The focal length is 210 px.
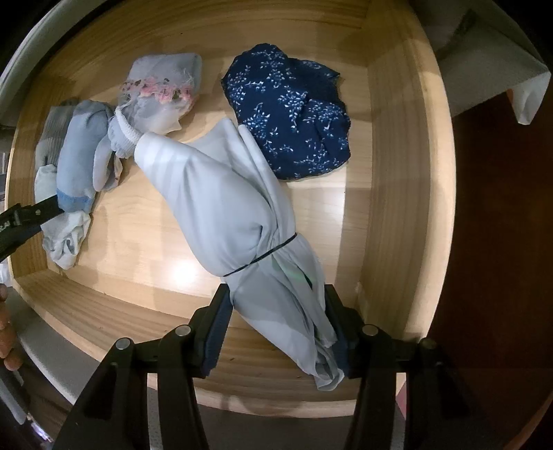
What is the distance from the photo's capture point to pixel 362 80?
12.6cm

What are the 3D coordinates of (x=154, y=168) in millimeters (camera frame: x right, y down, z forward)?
(-68, -37, 101)

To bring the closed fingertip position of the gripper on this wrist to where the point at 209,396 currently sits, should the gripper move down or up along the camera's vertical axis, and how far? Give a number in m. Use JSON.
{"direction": "down", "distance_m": 0.054}

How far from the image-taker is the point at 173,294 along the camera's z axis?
0.16 metres

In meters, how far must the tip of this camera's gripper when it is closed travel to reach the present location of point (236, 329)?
0.06

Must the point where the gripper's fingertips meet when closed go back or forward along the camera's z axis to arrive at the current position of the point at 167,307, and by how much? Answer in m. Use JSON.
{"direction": "forward", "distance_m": 0.033}

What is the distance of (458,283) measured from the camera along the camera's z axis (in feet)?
0.53

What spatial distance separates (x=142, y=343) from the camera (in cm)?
6.9

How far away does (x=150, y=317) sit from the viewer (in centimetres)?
15.2

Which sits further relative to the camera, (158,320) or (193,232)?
(158,320)

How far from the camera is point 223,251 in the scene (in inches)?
4.14

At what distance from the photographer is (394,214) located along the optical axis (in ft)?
0.34

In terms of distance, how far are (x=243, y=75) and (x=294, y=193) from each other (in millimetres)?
85

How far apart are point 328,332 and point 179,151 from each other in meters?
0.12

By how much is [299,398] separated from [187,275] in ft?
0.39

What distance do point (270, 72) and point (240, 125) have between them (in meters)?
0.04

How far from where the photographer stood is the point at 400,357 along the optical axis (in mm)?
63

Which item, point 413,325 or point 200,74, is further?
point 200,74

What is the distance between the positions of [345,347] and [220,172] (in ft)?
0.32

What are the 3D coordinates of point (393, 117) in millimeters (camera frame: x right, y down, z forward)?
(67, -68, 96)

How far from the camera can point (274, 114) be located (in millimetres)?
108

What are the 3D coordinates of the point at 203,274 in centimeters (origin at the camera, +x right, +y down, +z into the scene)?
(-5.7, 3.0, 15.5)

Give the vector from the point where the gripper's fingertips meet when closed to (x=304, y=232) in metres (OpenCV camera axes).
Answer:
(0.018, -0.038, 0.016)

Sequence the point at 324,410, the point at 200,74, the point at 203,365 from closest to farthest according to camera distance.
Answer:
the point at 203,365 < the point at 324,410 < the point at 200,74

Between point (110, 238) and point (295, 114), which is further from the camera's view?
point (110, 238)

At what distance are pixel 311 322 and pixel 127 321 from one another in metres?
0.15

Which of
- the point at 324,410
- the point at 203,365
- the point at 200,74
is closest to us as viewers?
the point at 203,365
